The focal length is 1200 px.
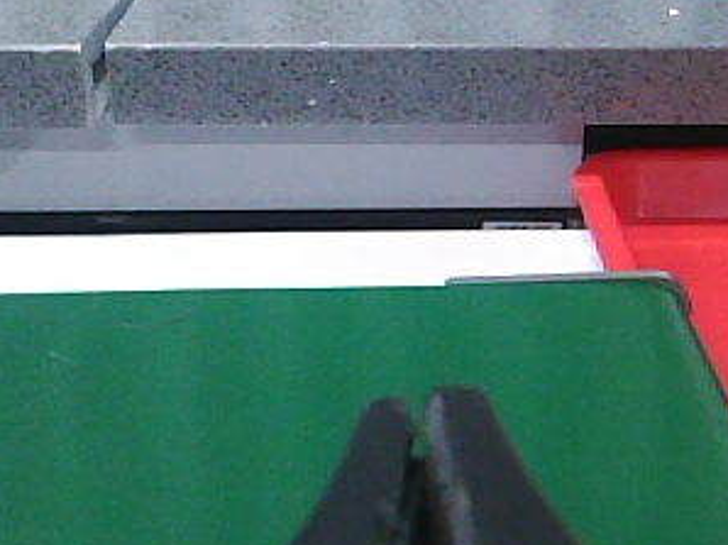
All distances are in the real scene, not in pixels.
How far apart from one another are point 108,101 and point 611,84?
22.3 centimetres

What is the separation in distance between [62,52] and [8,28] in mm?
40

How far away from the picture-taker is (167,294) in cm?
38.7

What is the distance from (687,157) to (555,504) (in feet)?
0.958

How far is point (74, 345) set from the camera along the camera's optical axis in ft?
1.192

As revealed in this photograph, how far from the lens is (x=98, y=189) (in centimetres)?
57.0

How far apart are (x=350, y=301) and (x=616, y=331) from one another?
0.083 metres

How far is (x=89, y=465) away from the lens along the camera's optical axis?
0.315 metres

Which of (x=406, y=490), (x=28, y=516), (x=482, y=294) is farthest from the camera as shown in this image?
(x=482, y=294)

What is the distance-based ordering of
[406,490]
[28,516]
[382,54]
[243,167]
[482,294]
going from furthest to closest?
[243,167] > [382,54] > [482,294] > [28,516] > [406,490]

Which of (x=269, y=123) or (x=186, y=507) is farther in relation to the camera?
(x=269, y=123)

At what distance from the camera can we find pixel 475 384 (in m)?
0.342

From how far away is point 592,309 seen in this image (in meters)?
0.375

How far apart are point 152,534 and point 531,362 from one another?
11.9 cm

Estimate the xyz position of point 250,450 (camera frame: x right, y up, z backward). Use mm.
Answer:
(-29, -46, -319)

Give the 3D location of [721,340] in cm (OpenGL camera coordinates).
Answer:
(14.3, -2.7, -47.9)

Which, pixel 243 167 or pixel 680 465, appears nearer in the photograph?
pixel 680 465

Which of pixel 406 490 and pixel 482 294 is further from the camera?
pixel 482 294

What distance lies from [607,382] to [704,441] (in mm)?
34

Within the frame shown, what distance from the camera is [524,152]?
1.816ft

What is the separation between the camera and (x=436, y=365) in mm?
351

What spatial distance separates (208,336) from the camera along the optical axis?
14.41 inches

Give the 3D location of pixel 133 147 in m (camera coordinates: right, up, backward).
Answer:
(-0.106, 0.057, -0.555)
